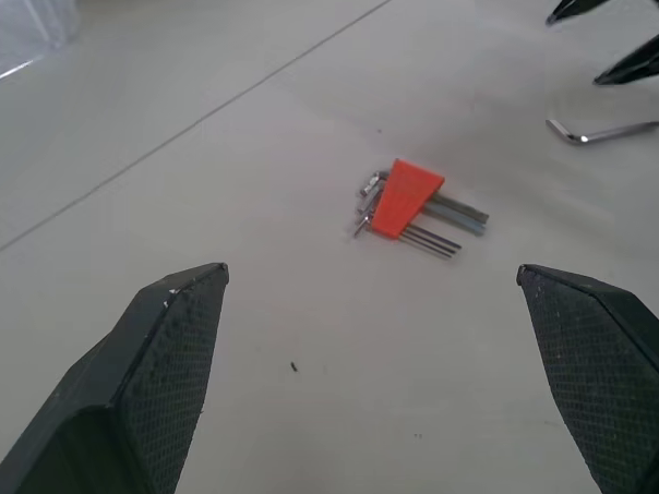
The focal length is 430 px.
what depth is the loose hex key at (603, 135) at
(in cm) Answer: 26.9 cm.
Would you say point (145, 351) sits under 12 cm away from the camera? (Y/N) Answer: Y.
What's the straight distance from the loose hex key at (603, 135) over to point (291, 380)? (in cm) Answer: 24.9 cm.
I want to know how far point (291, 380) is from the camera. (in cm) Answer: 15.7 cm.
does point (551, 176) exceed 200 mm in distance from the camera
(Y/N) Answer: Y.
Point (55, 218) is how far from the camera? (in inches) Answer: 9.0 in.
